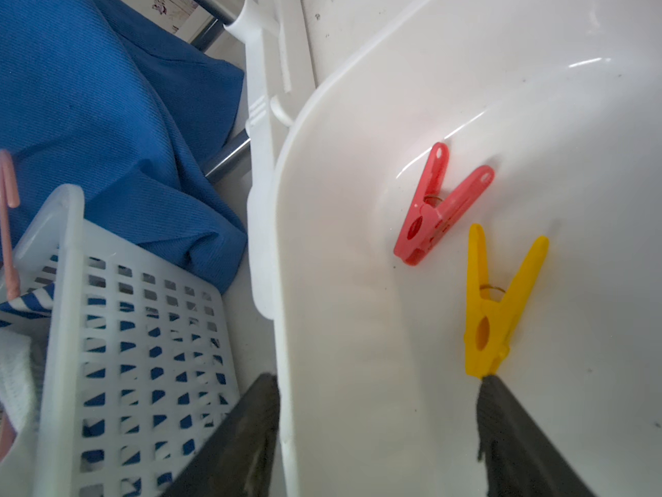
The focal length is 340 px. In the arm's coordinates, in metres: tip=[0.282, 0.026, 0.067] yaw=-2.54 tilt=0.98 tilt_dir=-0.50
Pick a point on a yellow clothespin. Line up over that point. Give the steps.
Yellow clothespin: at (492, 318)
Where the gripper would land: (460, 377)
Gap right in the picture ≈ 0.018 m
Gap up in the picture ≈ 0.021 m
Picture right, in the arm's axes = (cos(yaw), sin(yaw)) = (cos(-2.54), sin(-2.54)) = (-0.824, -0.566)
Picture up, in the arm's axes = (-sin(yaw), cos(yaw)) = (0.566, -0.824)
Move = gap right × picture right + gap up × picture up = 0.018 × (-0.824, -0.566) + 0.021 × (0.566, -0.824) = (-0.003, -0.027) m
New position = tip + move = (0.282, 0.026) + (-0.003, -0.027) = (0.279, -0.001) m
Distance to move = √((-0.003)² + (-0.027)²) = 0.027 m
Lined up to begin with (within 0.02 m)? 0.027 ≥ 0.02, so no
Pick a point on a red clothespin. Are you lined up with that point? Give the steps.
Red clothespin: at (434, 213)
Where the gripper would land: (460, 377)
Gap right in the picture ≈ -0.002 m
Gap up in the picture ≈ 0.064 m
Picture right, in the arm's axes = (cos(yaw), sin(yaw)) = (cos(-2.54), sin(-2.54)) = (-0.824, -0.566)
Picture up, in the arm's axes = (-sin(yaw), cos(yaw)) = (0.566, -0.824)
Move = gap right × picture right + gap up × picture up = -0.002 × (-0.824, -0.566) + 0.064 × (0.566, -0.824) = (0.038, -0.052) m
New position = tip + move = (0.282, 0.026) + (0.038, -0.052) = (0.320, -0.026) m
Distance to move = √(0.038² + (-0.052)²) = 0.064 m
Lined up (within 0.02 m)? 0.064 ≥ 0.02, so no
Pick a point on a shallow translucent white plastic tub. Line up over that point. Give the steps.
Shallow translucent white plastic tub: at (632, 59)
Where the gripper would land: (460, 377)
Gap right in the picture ≈ 0.081 m
Gap up in the picture ≈ 0.108 m
Picture right, in the arm's axes = (cos(yaw), sin(yaw)) = (cos(-2.54), sin(-2.54)) = (-0.824, -0.566)
Picture up, in the arm's axes = (-sin(yaw), cos(yaw)) = (0.566, -0.824)
Move = gap right × picture right + gap up × picture up = 0.081 × (-0.824, -0.566) + 0.108 × (0.566, -0.824) = (-0.006, -0.135) m
New position = tip + move = (0.282, 0.026) + (-0.006, -0.135) = (0.276, -0.109) m
Distance to move = √((-0.006)² + (-0.135)²) = 0.135 m
Lined up to begin with (within 0.02 m)? 0.135 ≥ 0.02, so no
